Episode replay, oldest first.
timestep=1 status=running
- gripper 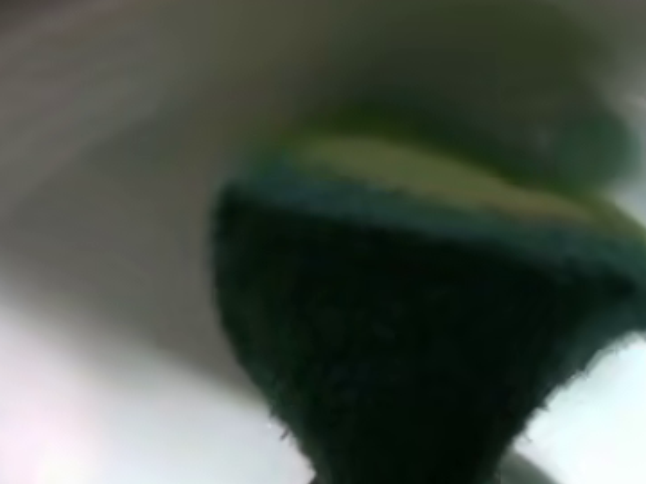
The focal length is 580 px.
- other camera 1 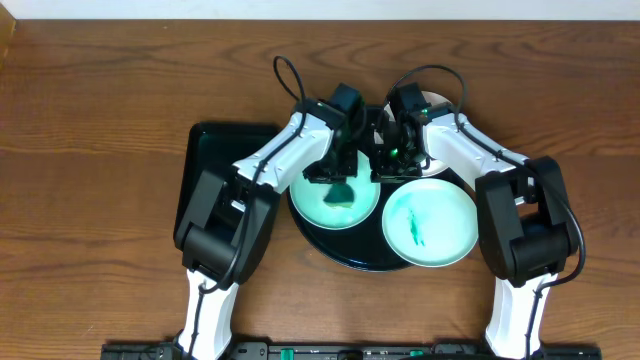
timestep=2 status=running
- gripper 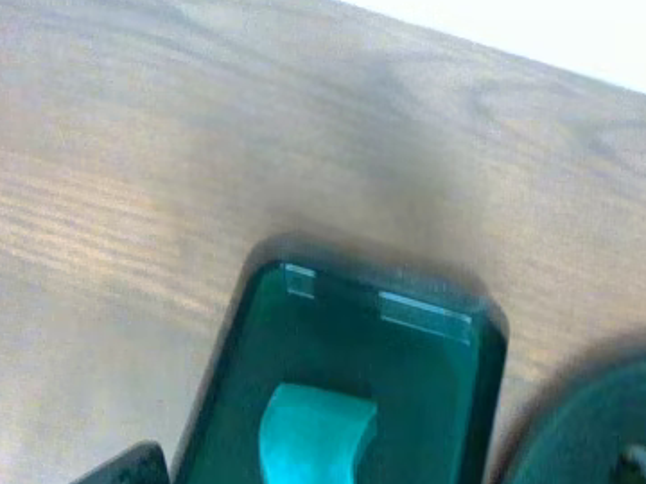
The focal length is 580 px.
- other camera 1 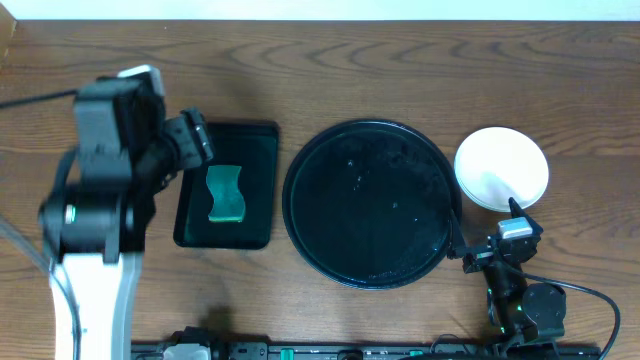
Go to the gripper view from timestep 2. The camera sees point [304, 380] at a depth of 15.9 inches.
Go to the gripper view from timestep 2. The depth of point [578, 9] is 19.9 inches.
